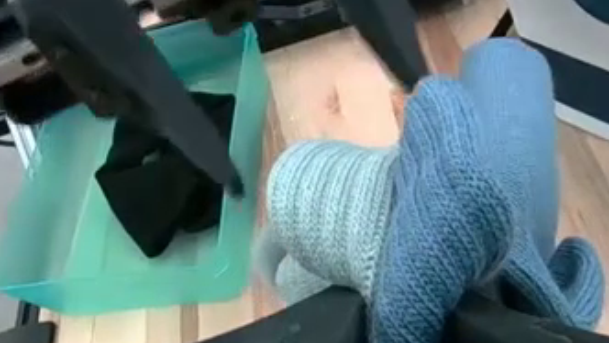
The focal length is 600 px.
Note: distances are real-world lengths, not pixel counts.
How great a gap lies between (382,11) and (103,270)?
384mm

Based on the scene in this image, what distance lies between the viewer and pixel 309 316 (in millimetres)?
82

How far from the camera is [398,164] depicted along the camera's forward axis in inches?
4.05

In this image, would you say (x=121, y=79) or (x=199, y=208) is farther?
(x=199, y=208)

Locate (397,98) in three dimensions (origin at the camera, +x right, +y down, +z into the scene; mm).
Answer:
(80, -62, 509)

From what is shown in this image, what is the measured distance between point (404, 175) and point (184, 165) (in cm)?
41.3

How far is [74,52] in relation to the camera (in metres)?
0.188

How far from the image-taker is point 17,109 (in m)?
0.217

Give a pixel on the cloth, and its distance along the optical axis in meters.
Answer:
(426,272), 0.090 meters

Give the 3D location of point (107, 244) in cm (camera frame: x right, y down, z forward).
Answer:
(-16.5, 6.2, 50.3)

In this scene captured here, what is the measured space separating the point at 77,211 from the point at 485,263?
49.5 centimetres

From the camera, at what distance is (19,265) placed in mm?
464

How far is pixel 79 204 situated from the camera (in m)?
0.535

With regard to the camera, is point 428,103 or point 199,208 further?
point 199,208

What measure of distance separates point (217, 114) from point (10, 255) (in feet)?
0.658

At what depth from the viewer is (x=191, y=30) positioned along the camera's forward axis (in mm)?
555

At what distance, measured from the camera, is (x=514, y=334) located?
0.072 meters

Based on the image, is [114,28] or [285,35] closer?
[114,28]
